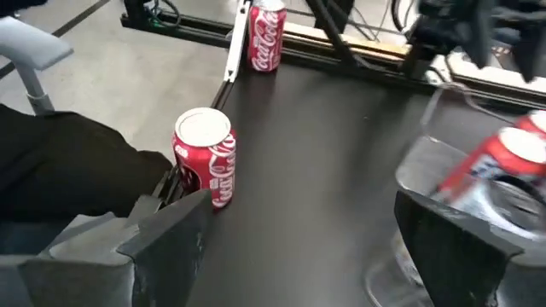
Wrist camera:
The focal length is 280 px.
If a box is put right beside the red Coca-Cola can at <203, 139> on its right-hand side in the picture, is it horizontally closer to the red soda can at <510, 153> than the red Coca-Cola can at <203, 139> is?
1) no
2) yes
=> 2)
Suppose the red Coca-Cola can at <203, 139> leans over sideways onto the red soda can at <510, 153>. Which side of the red Coca-Cola can at <203, 139> should be propped, right or left, camera's view?
1) left
2) right
=> 2)
